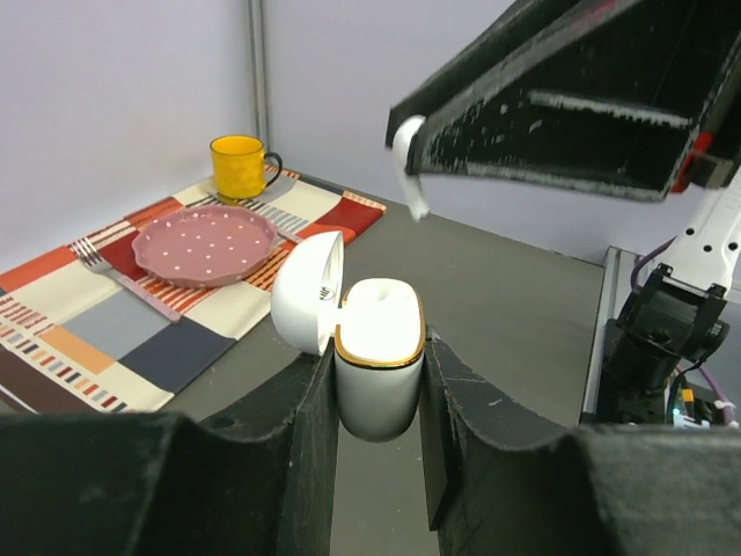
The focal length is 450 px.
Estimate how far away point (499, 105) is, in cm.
12.3
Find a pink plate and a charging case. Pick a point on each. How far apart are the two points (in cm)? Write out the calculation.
Pink plate: at (214, 246), depth ~ 66.2 cm
Charging case: at (376, 327), depth ~ 11.4 cm
Gap across the image ~ 24.5 cm
Depth gap = 66.2 - 11.4 = 54.8 cm
Distance = sqrt(gap across the image**2 + depth gap**2) = sqrt(24.5**2 + 54.8**2) = 60.0 cm
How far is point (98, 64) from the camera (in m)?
0.633
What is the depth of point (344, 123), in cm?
88.5
